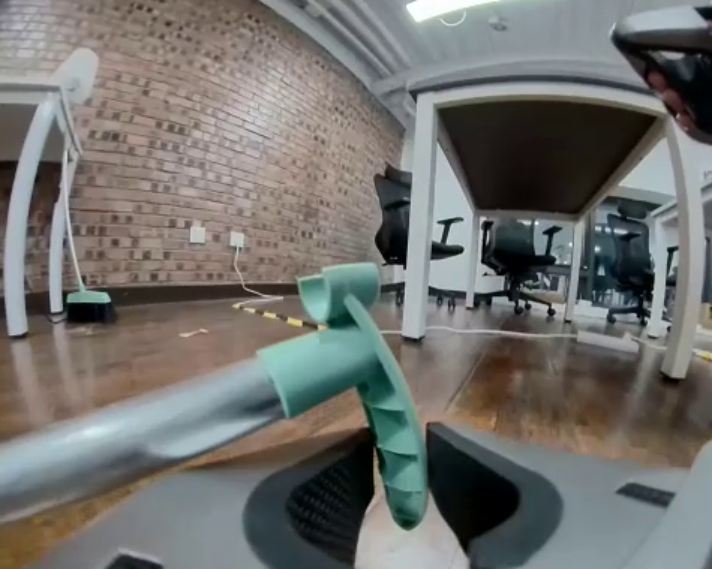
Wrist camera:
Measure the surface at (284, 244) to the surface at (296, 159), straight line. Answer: ~0.672 metres
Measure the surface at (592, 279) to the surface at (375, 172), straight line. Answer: ~2.552 metres
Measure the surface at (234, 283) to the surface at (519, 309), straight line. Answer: ~1.895 metres
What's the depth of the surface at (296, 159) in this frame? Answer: ~1.674 metres
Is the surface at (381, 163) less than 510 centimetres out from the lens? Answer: Yep
